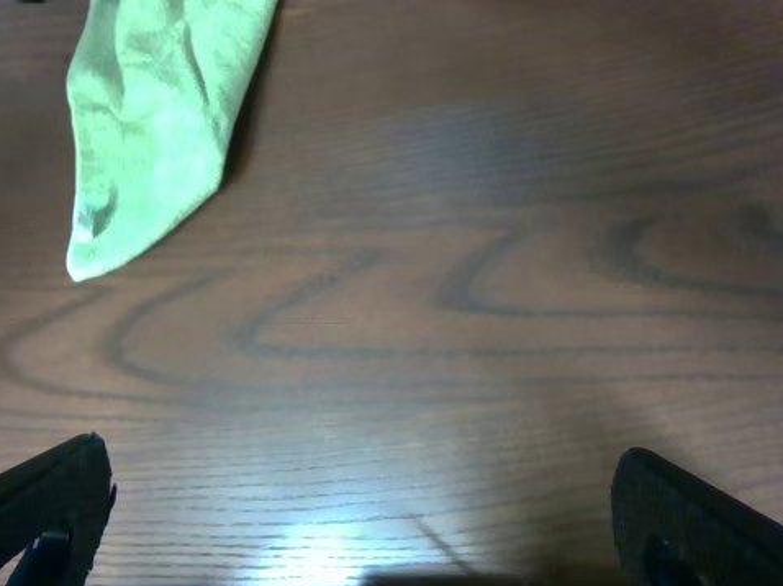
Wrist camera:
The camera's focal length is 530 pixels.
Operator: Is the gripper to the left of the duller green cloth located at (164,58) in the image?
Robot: No.
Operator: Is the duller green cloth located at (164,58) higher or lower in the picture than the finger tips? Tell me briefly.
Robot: In the picture, the duller green cloth located at (164,58) appears higher than the finger tips.
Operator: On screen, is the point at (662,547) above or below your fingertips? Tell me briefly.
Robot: In the picture, the point at (662,547) is below the fingertips.
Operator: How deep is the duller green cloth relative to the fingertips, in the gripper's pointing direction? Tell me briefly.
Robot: The duller green cloth: 296 mm.
